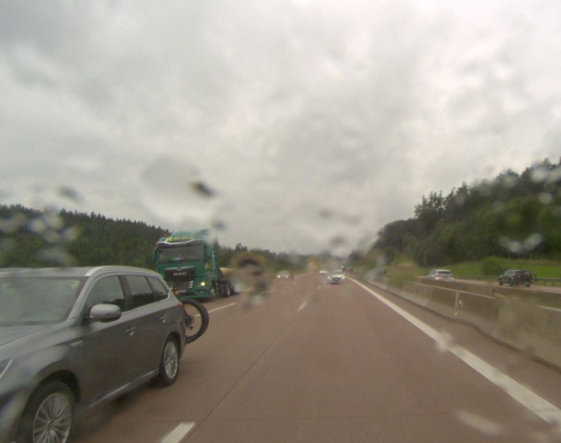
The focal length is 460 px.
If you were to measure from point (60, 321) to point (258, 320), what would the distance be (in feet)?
30.5

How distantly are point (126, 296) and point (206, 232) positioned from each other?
1988 cm

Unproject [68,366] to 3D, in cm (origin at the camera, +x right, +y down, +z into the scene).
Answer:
(-183, 130, 422)

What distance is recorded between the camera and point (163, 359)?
246 inches

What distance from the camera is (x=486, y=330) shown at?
8983 millimetres

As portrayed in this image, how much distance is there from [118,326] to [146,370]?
125cm

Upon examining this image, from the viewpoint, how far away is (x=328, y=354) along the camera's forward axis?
28.3 feet

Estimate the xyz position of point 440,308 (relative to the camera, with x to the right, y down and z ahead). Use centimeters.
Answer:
(506, 271, 1368)

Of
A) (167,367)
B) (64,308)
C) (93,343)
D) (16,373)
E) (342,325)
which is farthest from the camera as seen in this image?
(342,325)

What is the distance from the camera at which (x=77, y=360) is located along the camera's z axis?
168 inches

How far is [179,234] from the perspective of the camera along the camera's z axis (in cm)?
2531

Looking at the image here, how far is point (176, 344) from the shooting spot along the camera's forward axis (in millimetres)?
6862

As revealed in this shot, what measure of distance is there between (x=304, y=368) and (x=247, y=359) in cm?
144

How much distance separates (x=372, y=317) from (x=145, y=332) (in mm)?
9915

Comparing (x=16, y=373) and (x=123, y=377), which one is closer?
(x=16, y=373)

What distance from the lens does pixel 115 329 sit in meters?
4.72

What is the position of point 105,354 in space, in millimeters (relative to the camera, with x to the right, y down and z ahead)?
(-1685, 1323, 4666)

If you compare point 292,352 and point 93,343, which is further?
point 292,352

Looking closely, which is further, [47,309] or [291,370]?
[291,370]

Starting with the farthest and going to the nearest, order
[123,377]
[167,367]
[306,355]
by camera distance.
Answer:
[306,355]
[167,367]
[123,377]

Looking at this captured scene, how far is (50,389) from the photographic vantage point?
383cm

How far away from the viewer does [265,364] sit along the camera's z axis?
8012 millimetres

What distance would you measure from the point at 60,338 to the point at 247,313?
1344 centimetres
